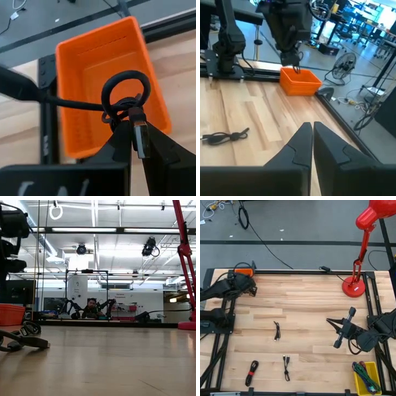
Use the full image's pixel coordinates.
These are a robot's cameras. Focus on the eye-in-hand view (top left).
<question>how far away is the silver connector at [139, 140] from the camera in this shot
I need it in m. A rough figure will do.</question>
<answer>0.08 m</answer>
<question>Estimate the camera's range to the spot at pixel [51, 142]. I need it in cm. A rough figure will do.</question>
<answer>27 cm</answer>
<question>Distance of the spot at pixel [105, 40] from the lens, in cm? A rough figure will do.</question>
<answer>24 cm</answer>
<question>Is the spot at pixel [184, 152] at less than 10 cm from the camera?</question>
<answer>yes</answer>
